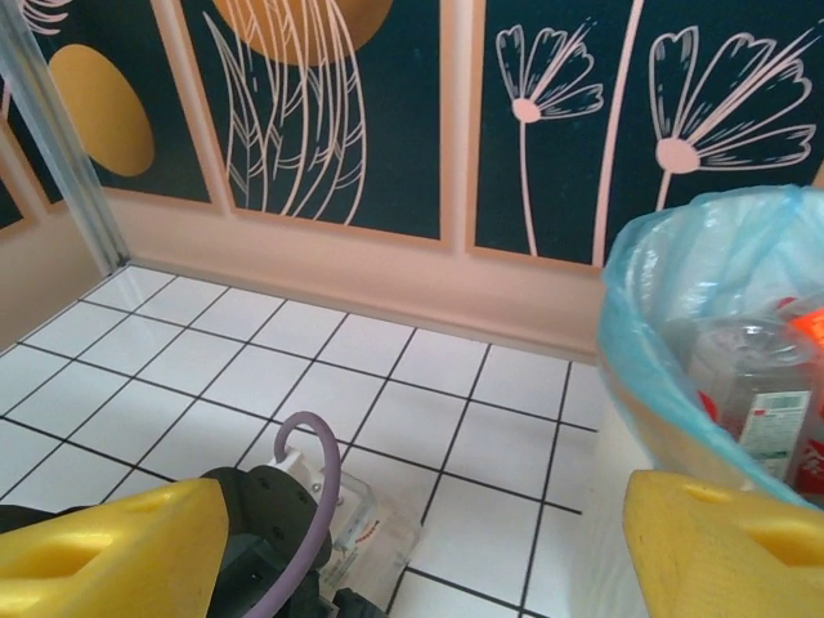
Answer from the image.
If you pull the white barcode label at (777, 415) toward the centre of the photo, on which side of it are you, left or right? Left.
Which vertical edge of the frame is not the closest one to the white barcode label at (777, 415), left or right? Left.
